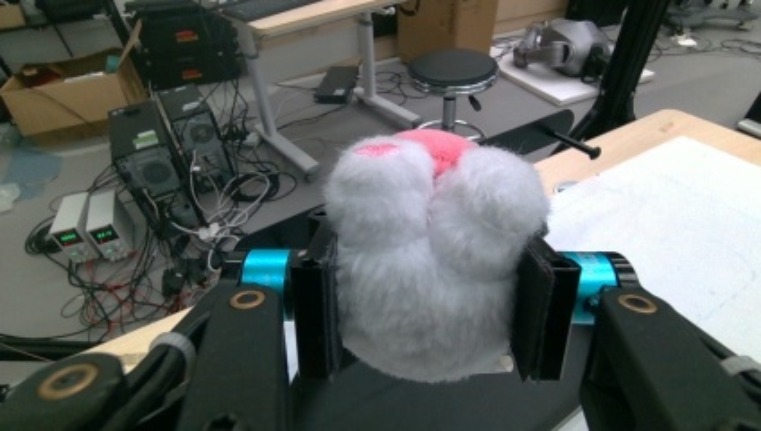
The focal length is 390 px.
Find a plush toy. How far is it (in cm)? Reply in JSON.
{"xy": [435, 261], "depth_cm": 7.9}
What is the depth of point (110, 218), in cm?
127.1
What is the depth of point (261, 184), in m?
1.63
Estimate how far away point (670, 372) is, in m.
0.05
